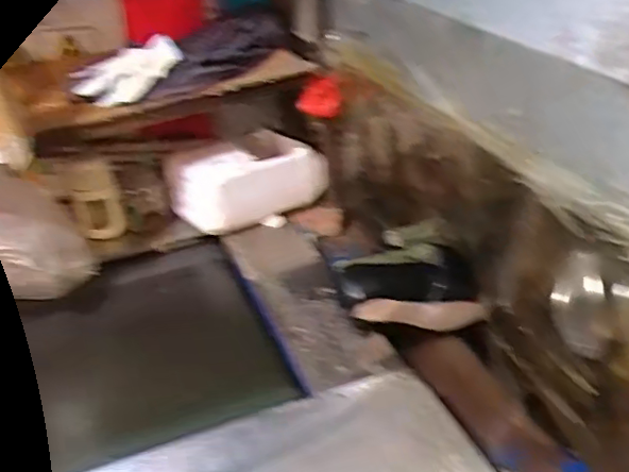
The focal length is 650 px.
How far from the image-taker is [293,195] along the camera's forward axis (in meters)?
1.222

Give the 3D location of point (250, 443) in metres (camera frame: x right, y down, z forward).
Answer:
(-0.075, 0.241, 0.753)

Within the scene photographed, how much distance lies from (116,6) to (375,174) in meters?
0.541

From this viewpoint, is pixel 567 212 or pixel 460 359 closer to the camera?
pixel 567 212

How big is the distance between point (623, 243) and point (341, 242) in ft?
2.318

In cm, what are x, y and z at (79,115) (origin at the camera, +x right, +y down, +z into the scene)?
(-36.8, -18.9, 101.5)

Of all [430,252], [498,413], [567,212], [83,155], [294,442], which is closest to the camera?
[567,212]

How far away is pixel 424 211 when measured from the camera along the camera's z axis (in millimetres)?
1218

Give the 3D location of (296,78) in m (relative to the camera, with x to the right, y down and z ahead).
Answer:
(-0.028, -0.254, 1.043)

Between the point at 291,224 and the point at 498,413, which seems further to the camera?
the point at 291,224

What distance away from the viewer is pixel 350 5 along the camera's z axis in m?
1.018

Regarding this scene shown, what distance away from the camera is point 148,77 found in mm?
1002

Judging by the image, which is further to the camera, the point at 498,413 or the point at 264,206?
the point at 264,206

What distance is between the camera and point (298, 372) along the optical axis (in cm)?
86.0

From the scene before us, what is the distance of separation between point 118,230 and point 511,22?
81.7 cm

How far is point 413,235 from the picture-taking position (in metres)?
1.099

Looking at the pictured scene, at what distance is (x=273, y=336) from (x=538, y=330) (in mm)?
400

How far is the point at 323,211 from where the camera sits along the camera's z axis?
1246 millimetres

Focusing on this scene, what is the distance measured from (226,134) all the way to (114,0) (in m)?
0.328

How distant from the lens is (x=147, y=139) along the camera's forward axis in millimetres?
1232

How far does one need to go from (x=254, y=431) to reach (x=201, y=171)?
1.708 feet

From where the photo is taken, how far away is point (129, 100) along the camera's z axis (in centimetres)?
102.9

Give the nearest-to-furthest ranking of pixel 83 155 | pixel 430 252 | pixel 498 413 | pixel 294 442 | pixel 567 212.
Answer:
pixel 567 212 < pixel 294 442 < pixel 498 413 < pixel 430 252 < pixel 83 155
